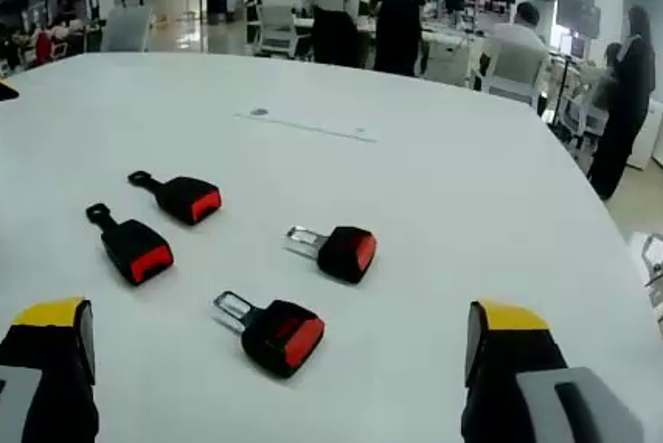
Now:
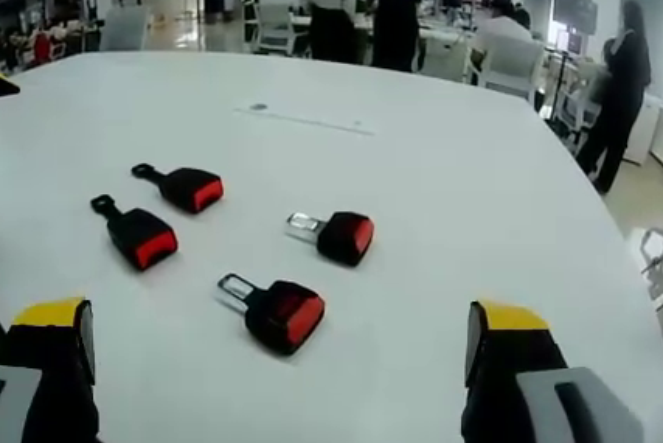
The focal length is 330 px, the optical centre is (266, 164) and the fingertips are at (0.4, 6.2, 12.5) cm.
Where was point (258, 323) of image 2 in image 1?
[255, 344]
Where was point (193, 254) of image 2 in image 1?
[189, 268]
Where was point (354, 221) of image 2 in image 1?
[356, 237]
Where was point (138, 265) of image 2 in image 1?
[133, 279]
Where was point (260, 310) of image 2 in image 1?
[257, 330]
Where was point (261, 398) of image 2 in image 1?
[257, 421]
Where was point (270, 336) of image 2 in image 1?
[268, 358]
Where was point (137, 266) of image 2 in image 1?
[131, 281]
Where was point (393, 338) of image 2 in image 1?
[394, 357]
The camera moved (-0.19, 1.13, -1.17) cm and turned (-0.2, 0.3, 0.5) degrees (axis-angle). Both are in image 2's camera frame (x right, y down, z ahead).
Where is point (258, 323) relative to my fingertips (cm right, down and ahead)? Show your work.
Same point in image 1: (255, 344)
Lens distortion: too large to triangulate
Depth ≈ 23.0 cm
Right of the camera ≈ -0.6 cm
Down from the camera ≈ 12.1 cm
Offset = (right, down, depth) - fingertips = (-0.6, 12.1, 23.0) - (0.4, 6.2, 12.5) = (-1.0, 5.9, 10.5) cm
If I closed now, would that point be between the fingertips? no
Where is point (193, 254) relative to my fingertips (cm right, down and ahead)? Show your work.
Same point in image 1: (189, 268)
Lens distortion: too large to triangulate
Depth ≈ 33.4 cm
Right of the camera ≈ -7.7 cm
Down from the camera ≈ 9.5 cm
Offset = (right, down, depth) - fingertips = (-7.7, 9.5, 33.4) - (0.4, 6.2, 12.5) = (-8.1, 3.3, 20.9) cm
If I closed now, would that point be between the fingertips? no
